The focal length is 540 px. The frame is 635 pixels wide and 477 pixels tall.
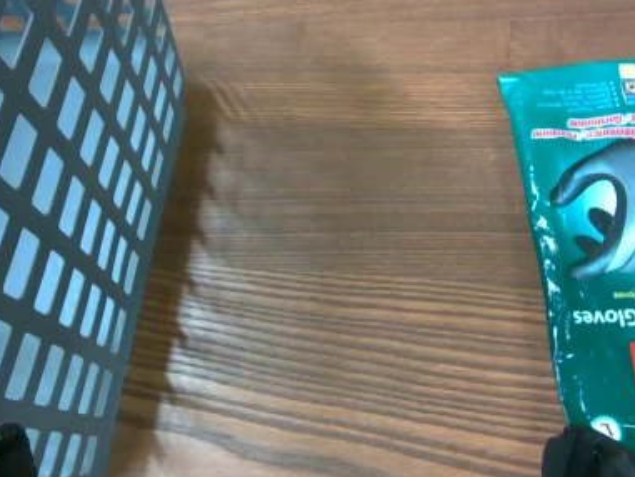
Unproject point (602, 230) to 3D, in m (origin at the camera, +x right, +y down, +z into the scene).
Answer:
(0.178, -0.004, 0.343)

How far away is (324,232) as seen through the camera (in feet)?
1.254

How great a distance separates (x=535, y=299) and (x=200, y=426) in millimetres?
228

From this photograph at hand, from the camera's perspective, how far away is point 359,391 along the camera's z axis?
336mm

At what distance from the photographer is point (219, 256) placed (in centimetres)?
38.4

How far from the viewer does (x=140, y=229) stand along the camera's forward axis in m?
0.337

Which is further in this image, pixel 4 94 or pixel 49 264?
pixel 49 264

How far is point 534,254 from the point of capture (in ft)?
1.176

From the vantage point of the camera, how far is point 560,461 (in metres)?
0.096

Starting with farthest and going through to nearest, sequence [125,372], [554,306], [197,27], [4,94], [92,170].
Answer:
[197,27]
[125,372]
[554,306]
[92,170]
[4,94]

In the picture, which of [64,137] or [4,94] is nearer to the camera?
[4,94]

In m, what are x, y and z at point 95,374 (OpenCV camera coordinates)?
(-0.121, 0.074, 0.288)

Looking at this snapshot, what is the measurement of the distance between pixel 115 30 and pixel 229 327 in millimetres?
192

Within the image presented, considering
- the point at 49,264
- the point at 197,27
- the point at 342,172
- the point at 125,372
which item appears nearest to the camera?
the point at 49,264

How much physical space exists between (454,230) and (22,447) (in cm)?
31.9

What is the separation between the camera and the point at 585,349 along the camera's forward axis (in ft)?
1.038

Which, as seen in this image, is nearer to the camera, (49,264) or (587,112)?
(49,264)

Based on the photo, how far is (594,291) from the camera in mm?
329

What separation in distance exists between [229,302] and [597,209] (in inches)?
9.75

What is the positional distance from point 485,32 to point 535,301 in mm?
221

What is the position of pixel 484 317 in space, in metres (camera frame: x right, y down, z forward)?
(0.106, 0.051, 0.346)

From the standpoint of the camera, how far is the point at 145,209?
13.38 inches

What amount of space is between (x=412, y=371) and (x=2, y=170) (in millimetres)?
251
